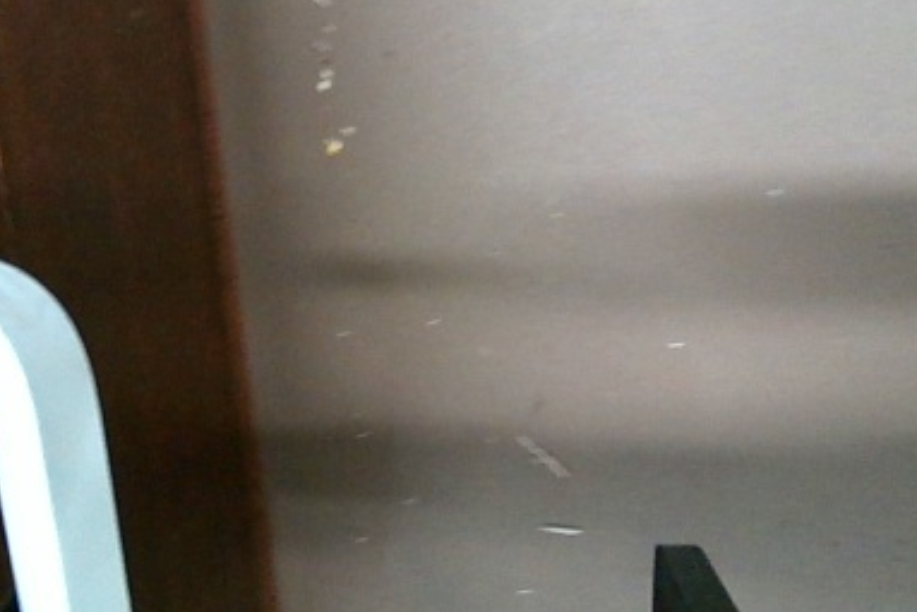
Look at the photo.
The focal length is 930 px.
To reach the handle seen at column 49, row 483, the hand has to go left.
